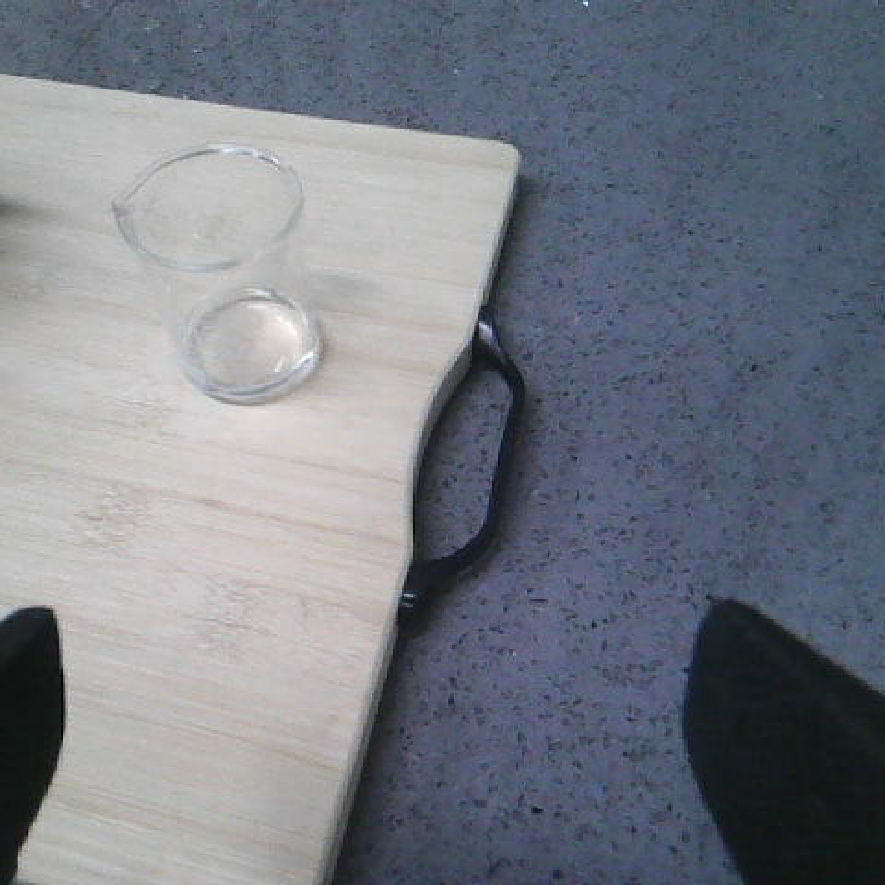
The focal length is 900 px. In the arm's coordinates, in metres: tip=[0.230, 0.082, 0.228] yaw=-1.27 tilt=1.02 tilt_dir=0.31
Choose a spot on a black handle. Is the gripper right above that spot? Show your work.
Black handle: at (430, 572)
Where the gripper would land: (408, 870)
Error right in the image ≈ 0.009 m
Error up in the image ≈ 0.069 m
Image right, in the arm's axes = (cos(yaw), sin(yaw)) = (cos(-1.27), sin(-1.27)) = (0.296, -0.955)
Image up, in the arm's axes = (-sin(yaw), cos(yaw)) = (0.955, 0.296)
Move = error right · image right + error up · image up = 0.009 · (0.296, -0.955) + 0.069 · (0.955, 0.296) = (0.069, 0.012) m
Goal = tip + move = (0.230, 0.082) + (0.069, 0.012) = (0.299, 0.094) m
Distance to move = √(0.069² + 0.012²) = 0.070 m
Lined up (within 0.02 m)? 0.070 ≥ 0.02, so no
